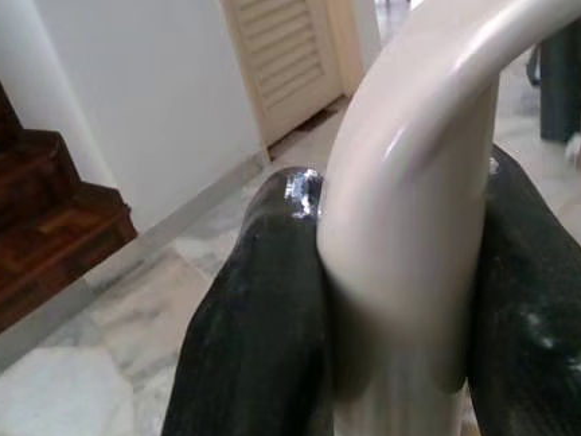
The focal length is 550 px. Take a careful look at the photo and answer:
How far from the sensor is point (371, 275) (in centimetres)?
6.2

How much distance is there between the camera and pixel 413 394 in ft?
0.24

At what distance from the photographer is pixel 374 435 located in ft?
0.26

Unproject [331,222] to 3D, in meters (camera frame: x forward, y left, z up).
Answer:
(0.063, -0.005, 0.000)

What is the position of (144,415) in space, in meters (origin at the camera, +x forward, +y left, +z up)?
(1.075, 0.277, -0.375)

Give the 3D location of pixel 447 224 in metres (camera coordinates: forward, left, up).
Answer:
(0.058, -0.017, -0.001)

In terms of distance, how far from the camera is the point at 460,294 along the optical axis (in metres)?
0.06

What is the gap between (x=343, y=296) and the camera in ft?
0.22

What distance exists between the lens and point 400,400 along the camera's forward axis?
75 mm

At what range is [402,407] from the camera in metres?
0.08

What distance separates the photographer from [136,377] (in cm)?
116.4

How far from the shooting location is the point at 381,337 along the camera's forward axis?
0.220 ft
